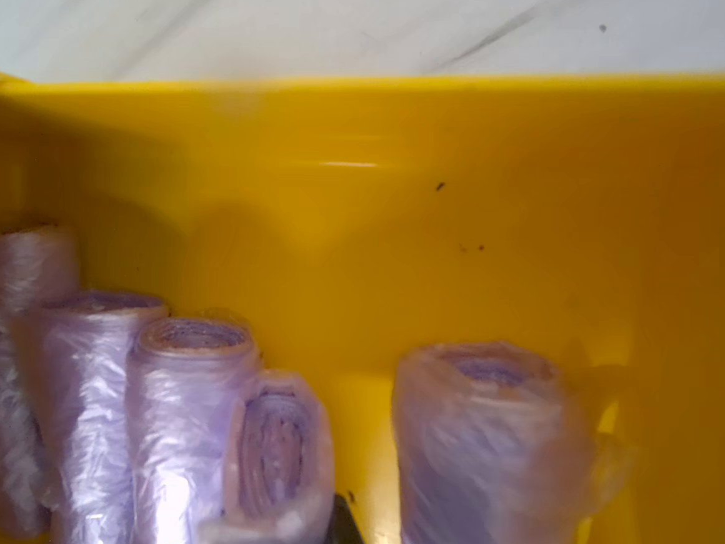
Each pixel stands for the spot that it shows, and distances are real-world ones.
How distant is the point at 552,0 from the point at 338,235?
4.50 inches

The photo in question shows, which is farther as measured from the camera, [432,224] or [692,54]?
[692,54]

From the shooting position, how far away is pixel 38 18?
8.67 inches

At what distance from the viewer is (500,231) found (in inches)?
4.85

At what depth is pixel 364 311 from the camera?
5.42 inches

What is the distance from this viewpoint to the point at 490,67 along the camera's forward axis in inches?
6.85

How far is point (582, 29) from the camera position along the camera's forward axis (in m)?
0.167

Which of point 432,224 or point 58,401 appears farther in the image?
point 432,224

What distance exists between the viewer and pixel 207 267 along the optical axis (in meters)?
0.135

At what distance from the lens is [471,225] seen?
124 millimetres

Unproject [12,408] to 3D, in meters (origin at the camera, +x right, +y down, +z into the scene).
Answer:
(-0.098, 0.036, 0.100)

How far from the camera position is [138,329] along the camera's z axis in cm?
10.0

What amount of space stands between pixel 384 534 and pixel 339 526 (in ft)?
0.258

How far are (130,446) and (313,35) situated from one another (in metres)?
0.170

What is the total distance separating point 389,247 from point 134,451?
0.290 ft

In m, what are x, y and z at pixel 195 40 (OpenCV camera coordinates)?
(-0.084, -0.108, 0.200)

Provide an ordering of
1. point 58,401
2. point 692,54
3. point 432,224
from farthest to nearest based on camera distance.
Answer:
point 692,54, point 432,224, point 58,401

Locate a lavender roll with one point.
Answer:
(275, 446)
